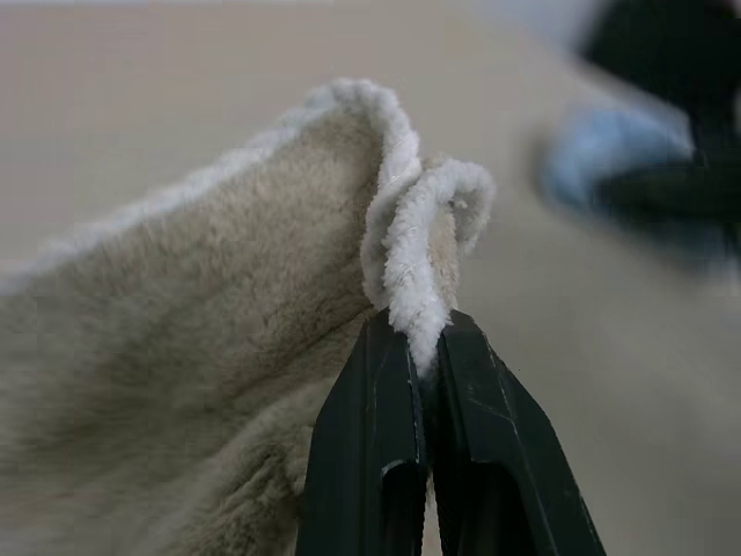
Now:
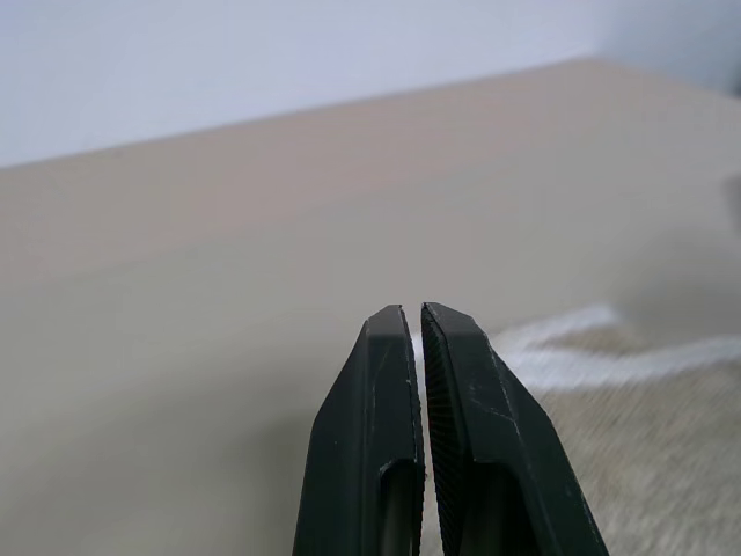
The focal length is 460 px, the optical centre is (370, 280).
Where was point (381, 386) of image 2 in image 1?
on the gripper
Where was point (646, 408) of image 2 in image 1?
hidden
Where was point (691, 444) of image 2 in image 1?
hidden
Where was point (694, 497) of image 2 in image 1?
hidden
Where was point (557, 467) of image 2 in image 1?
on the gripper
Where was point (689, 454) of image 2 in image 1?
hidden
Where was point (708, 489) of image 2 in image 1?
hidden
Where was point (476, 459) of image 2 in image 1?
on the gripper
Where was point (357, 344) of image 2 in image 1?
on the gripper
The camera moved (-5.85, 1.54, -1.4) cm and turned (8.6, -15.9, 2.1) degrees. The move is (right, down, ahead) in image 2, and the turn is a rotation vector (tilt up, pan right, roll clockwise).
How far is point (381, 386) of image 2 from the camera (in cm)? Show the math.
In image 1: it moves with the camera, so can't triangulate
Estimated depth ≈ 6.9 cm
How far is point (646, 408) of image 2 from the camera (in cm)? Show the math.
In image 1: hidden, so can't triangulate
Estimated depth ≈ 20.2 cm
